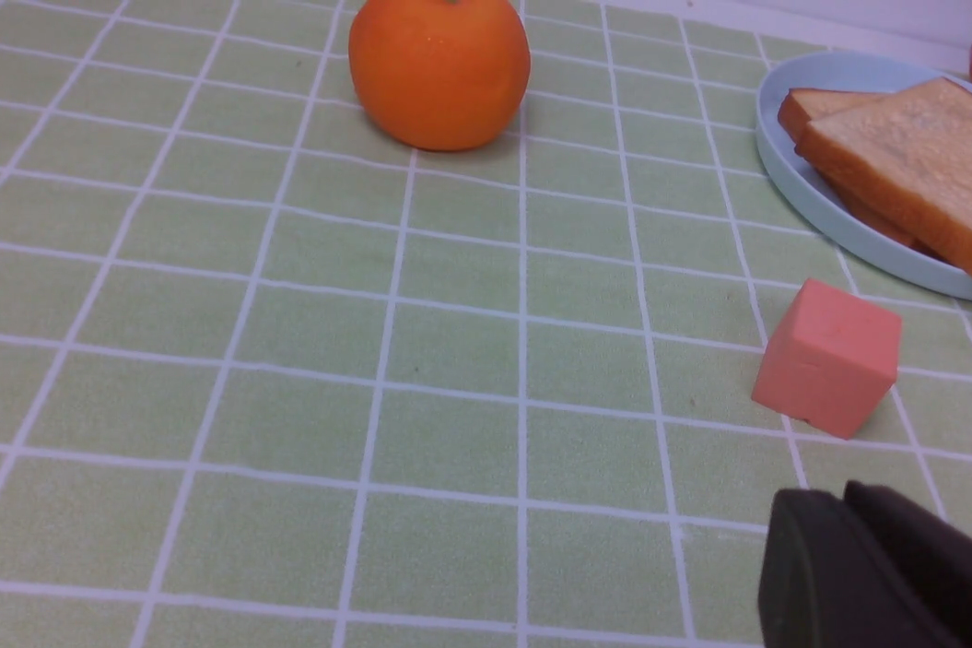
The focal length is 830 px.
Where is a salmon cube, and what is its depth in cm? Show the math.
Position in the image: (827, 356)
Edge pixels: (806, 421), (859, 297)
Size in pixels = sqrt((859 - 806)^2 + (421 - 297)^2) = 135 px
True size: about 4.8 cm
Distance = focal length * true size / size in pixels = 830 * 4.8 / 135 = 29.5 cm
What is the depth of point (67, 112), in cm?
33.6
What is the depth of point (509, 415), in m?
0.28
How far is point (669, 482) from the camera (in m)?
0.27
